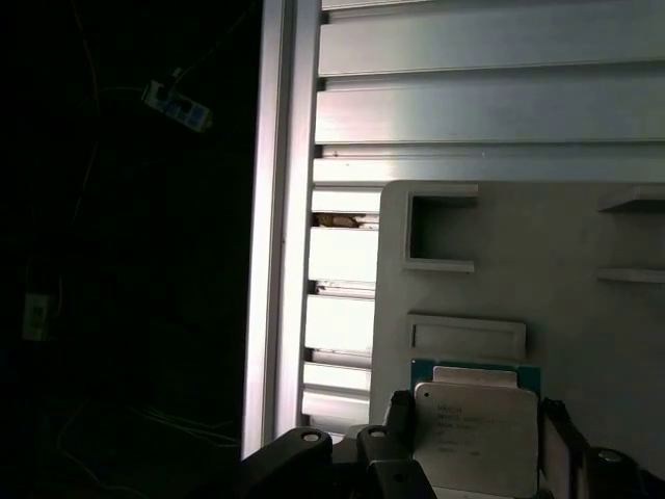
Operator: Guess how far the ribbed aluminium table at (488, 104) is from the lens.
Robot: about 218 mm
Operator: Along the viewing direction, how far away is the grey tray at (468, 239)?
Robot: about 215 mm
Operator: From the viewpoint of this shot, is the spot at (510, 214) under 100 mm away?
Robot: nope
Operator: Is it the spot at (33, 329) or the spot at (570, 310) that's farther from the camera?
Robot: the spot at (33, 329)
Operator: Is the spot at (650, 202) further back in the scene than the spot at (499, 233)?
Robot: nope
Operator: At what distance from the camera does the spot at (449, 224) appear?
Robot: about 217 mm
